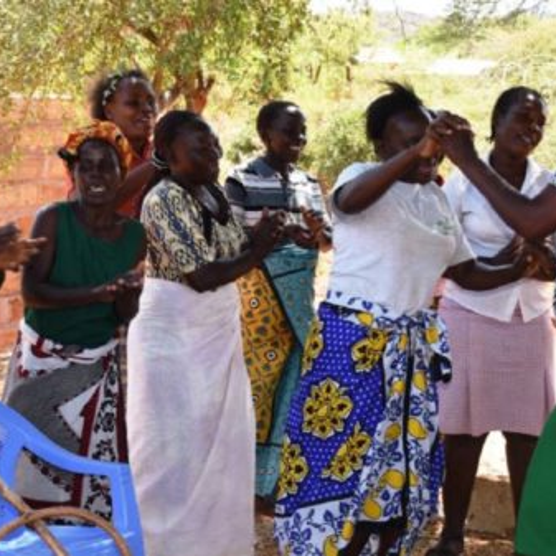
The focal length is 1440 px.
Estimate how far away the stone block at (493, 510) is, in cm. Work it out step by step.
Edges: (493, 477), (493, 537)
True span ~ 24.6 cm
Apparent span = 537 - 477 = 60 px
Distance = focal length * true span / apparent span = 1440 * 24.6 / 60 = 590.4 cm
